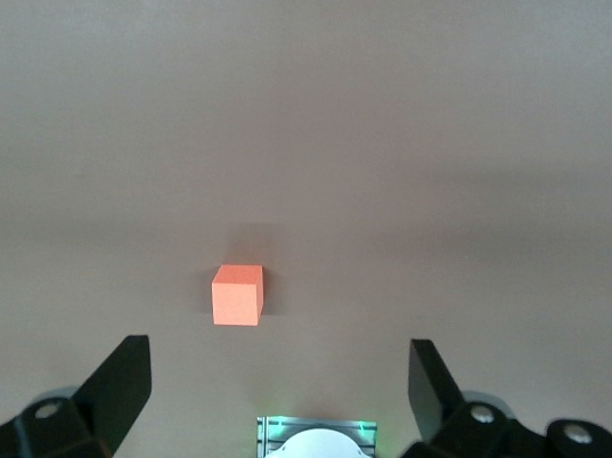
Query: teleop check: sideways distance from claw to the orange block at (237, 289)? Report lengths in inches. Number only. Positive means left.
Result: 3.4
Query: Looking down the gripper's axis, how far ahead of the tips is the orange block at (237, 289)? Report lengths in inches. Number only.
Result: 16.2
